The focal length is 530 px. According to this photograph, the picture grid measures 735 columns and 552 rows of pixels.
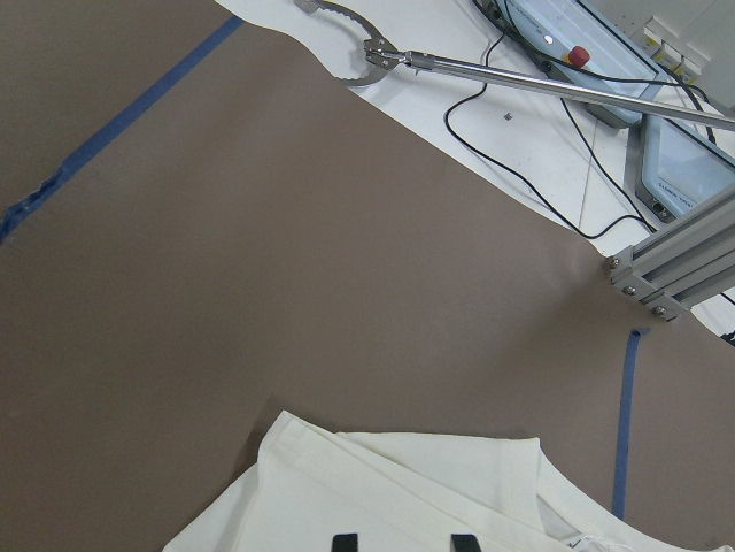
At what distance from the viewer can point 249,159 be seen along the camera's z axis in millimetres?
356

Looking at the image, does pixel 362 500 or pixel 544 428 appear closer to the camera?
pixel 362 500

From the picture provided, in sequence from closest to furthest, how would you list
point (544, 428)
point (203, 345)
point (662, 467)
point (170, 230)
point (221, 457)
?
1. point (221, 457)
2. point (203, 345)
3. point (170, 230)
4. point (544, 428)
5. point (662, 467)

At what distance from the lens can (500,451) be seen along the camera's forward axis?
0.331m

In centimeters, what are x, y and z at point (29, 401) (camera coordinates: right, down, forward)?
(-15.3, 5.5, 24.1)

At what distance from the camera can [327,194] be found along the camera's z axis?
37.0 centimetres

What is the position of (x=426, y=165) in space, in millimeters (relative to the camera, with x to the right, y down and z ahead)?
(47, -91, 427)

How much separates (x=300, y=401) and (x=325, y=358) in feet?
0.101

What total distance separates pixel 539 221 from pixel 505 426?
0.189 meters

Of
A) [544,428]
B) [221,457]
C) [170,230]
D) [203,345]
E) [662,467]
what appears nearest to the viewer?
[221,457]

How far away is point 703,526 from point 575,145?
512mm

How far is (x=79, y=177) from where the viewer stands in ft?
0.988

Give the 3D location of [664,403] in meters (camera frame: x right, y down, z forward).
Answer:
(0.229, 0.096, 0.412)

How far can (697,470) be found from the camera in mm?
393

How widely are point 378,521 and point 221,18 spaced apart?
36.9 cm

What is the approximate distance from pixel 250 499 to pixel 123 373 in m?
0.088

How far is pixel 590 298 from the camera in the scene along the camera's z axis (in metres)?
0.433

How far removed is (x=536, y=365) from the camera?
0.376m

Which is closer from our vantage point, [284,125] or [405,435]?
[405,435]

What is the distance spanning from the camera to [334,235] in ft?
1.169

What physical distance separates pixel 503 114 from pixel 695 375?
1.310ft

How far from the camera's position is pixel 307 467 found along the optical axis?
277 millimetres

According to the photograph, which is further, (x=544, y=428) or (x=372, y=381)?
(x=544, y=428)
